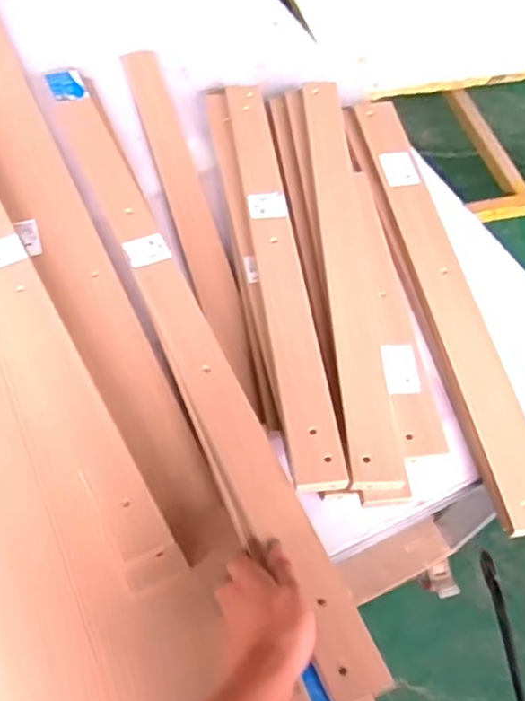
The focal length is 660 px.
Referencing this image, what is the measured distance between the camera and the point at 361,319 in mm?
714

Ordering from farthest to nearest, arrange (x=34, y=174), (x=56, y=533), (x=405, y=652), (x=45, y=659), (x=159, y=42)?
(x=405, y=652) > (x=159, y=42) > (x=34, y=174) > (x=56, y=533) > (x=45, y=659)

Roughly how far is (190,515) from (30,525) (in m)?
0.152

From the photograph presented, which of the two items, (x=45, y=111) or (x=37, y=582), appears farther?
(x=45, y=111)

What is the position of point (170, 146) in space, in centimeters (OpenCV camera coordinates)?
(-12.7, -28.3, 91.8)

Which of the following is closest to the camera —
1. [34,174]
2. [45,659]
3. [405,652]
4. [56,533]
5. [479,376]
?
[45,659]

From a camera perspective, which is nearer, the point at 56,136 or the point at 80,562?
the point at 80,562

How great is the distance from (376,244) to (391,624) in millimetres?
788

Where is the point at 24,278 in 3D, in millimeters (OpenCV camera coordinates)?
(-265, -80, 728)

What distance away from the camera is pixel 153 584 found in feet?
1.925

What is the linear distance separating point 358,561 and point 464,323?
0.577 m

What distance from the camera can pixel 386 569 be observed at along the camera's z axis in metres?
1.150

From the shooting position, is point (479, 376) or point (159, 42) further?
point (159, 42)

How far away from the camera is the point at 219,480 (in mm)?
628

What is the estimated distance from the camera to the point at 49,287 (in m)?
0.776

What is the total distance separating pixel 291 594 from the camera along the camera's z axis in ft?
1.616

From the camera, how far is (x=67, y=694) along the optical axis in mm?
544

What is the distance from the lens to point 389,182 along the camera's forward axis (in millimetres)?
865

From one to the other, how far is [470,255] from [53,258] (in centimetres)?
52.3

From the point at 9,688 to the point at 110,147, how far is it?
0.637 metres

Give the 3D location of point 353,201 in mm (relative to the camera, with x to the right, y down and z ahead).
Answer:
(108, -177, 789)

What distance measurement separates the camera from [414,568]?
1143 mm

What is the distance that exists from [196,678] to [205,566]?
93 mm
